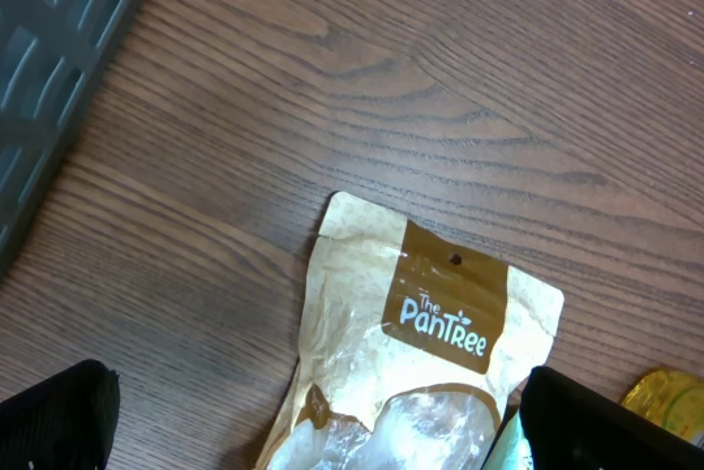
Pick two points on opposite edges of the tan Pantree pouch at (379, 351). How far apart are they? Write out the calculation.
Physical size ~ 12.4 cm
Endpoints: (299, 330), (514, 387)
Size in the image = sqrt((514 - 299)**2 + (387 - 330)**2) = 222 px
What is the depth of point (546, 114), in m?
0.24
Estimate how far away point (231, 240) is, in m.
0.23
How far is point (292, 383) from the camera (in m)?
0.23
